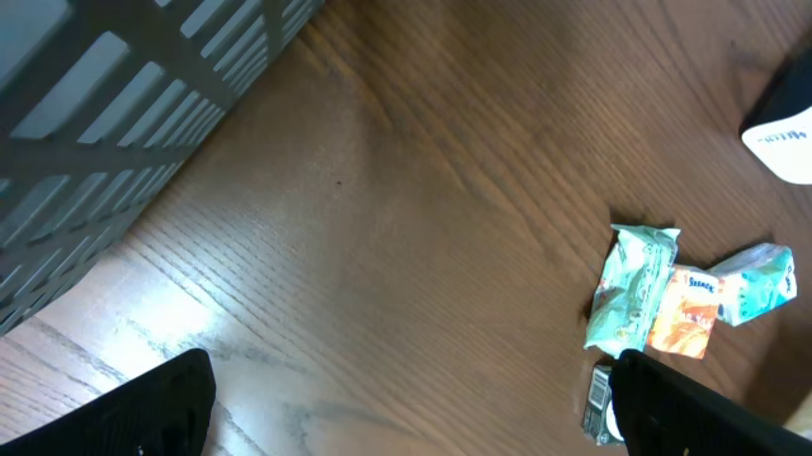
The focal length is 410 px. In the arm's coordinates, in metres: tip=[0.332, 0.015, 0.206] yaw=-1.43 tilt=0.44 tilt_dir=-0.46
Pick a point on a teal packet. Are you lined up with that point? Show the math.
Teal packet: at (638, 265)
Where the gripper would land: (332, 246)
Error right in the image ≈ 0.240 m
Error up in the image ≈ -0.018 m
Image right, in the arm's axes = (cos(yaw), sin(yaw)) = (cos(-1.43), sin(-1.43)) = (0.140, -0.990)
Image up, in the arm's axes = (-sin(yaw), cos(yaw)) = (0.990, 0.140)
Move = error right × image right + error up × image up = 0.240 × (0.140, -0.990) + (-0.018) × (0.990, 0.140) = (0.016, -0.240) m
Goal = tip + move = (0.332, 0.015) + (0.016, -0.240) = (0.348, -0.225) m
Length of the move = √(0.016² + (-0.240)²) = 0.241 m
Lined up (within 0.02 m)? 0.241 ≥ 0.02, so no
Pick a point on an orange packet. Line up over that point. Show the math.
Orange packet: at (689, 305)
Where the gripper would land: (332, 246)
Error right in the image ≈ 0.297 m
Error up in the image ≈ -0.055 m
Image right, in the arm's axes = (cos(yaw), sin(yaw)) = (cos(-1.43), sin(-1.43)) = (0.140, -0.990)
Image up, in the arm's axes = (-sin(yaw), cos(yaw)) = (0.990, 0.140)
Move = error right × image right + error up × image up = 0.297 × (0.140, -0.990) + (-0.055) × (0.990, 0.140) = (-0.013, -0.302) m
Goal = tip + move = (0.332, 0.015) + (-0.013, -0.302) = (0.319, -0.287) m
Length of the move = √((-0.013)² + (-0.302)²) = 0.302 m
Lined up before moving (within 0.02 m)? 0.302 ≥ 0.02, so no
